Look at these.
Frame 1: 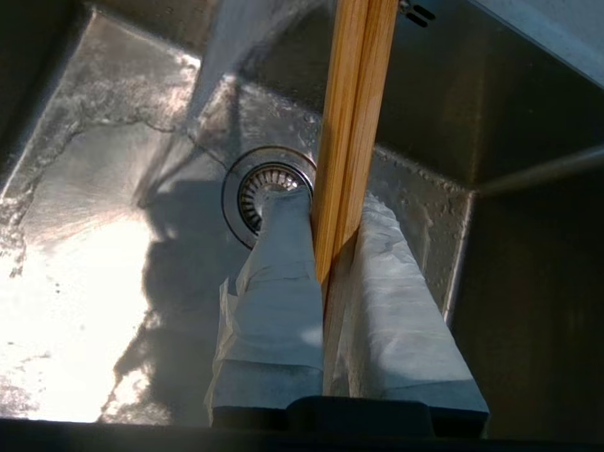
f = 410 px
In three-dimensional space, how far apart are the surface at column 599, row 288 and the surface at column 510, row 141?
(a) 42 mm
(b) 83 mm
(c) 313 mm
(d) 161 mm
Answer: (d) 161 mm
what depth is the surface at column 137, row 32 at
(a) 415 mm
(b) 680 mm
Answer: (a) 415 mm
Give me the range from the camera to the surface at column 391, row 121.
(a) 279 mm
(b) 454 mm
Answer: (b) 454 mm
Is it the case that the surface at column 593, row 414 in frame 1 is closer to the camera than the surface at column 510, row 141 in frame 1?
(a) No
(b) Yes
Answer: (b) Yes
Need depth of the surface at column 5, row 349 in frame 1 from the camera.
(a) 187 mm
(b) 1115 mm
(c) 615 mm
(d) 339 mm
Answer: (d) 339 mm
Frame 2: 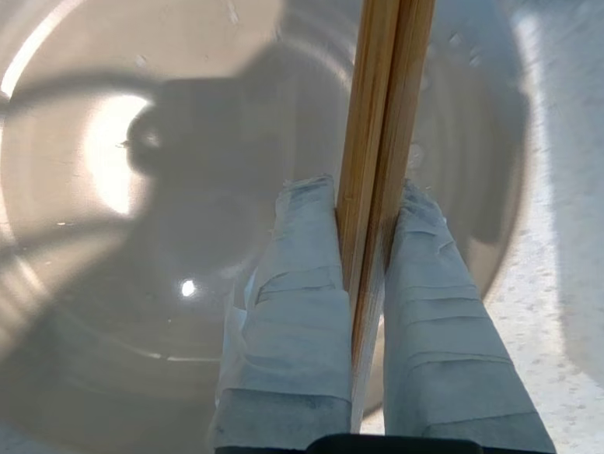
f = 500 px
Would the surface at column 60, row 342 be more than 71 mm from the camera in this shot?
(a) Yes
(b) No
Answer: (a) Yes
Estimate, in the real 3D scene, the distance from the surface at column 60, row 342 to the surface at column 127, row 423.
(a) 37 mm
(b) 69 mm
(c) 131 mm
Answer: (a) 37 mm
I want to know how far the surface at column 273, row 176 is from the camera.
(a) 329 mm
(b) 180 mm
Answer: (b) 180 mm
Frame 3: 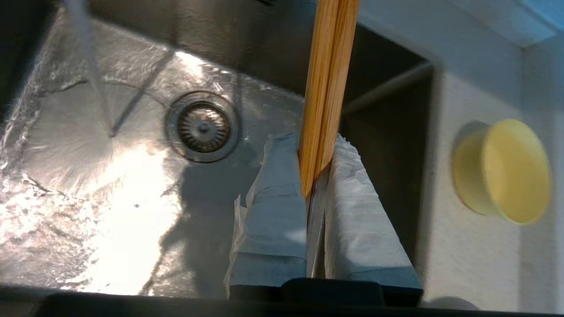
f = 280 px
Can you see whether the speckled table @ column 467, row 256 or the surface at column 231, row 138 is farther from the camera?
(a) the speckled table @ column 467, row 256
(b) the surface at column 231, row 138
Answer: (b) the surface at column 231, row 138
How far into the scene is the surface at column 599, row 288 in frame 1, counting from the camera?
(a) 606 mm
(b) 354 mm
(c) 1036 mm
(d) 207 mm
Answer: (b) 354 mm
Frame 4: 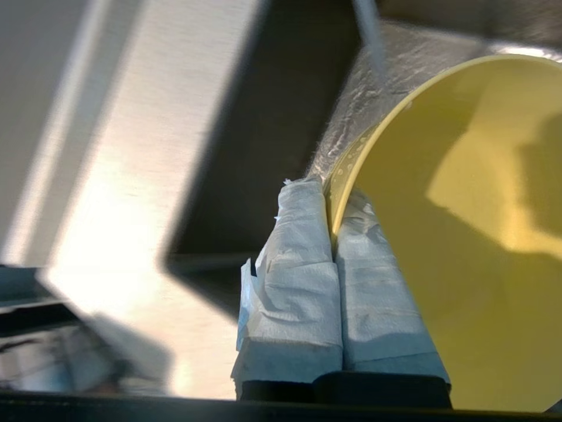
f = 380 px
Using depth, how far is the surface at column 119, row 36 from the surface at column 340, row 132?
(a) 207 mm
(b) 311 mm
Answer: (b) 311 mm
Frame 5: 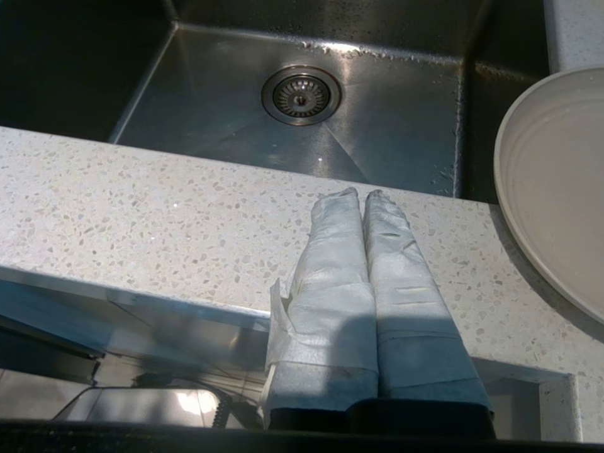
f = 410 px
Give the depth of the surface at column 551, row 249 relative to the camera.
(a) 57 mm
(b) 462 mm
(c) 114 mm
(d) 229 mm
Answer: (d) 229 mm
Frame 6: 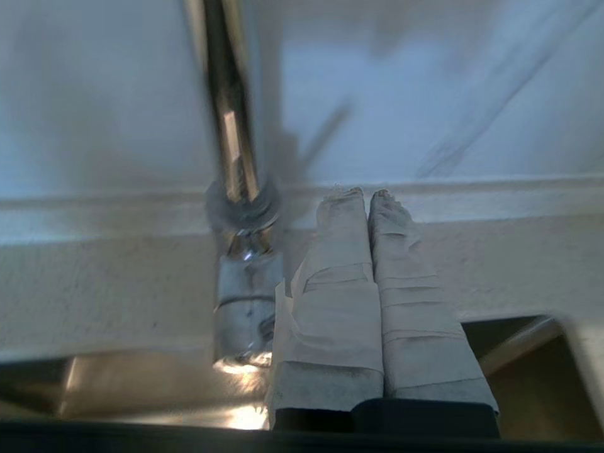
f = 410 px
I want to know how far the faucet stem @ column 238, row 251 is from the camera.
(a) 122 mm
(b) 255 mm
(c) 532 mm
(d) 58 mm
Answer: (b) 255 mm
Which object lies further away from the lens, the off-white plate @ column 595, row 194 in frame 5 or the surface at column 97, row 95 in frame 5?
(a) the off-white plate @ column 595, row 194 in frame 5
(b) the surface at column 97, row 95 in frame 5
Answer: (b) the surface at column 97, row 95 in frame 5
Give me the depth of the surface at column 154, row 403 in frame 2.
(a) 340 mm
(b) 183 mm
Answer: (b) 183 mm
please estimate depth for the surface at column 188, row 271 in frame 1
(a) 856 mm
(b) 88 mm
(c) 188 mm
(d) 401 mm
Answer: (d) 401 mm
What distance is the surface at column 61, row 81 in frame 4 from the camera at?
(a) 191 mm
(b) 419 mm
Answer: (b) 419 mm
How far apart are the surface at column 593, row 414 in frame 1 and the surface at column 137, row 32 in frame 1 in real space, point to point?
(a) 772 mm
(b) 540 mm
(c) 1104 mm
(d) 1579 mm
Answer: (b) 540 mm
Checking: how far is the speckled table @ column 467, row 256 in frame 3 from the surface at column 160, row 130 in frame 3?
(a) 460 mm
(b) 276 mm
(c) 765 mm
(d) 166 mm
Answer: (a) 460 mm
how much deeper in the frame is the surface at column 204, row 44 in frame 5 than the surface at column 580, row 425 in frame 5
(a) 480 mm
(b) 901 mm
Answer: (a) 480 mm
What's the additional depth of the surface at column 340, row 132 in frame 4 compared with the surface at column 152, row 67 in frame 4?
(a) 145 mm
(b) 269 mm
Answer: (a) 145 mm
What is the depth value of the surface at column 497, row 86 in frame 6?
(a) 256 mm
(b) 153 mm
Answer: (a) 256 mm
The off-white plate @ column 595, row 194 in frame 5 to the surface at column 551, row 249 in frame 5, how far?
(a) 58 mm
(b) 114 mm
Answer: (a) 58 mm
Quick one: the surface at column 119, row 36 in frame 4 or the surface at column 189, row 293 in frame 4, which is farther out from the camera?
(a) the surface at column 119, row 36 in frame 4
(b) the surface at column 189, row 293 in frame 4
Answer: (a) the surface at column 119, row 36 in frame 4
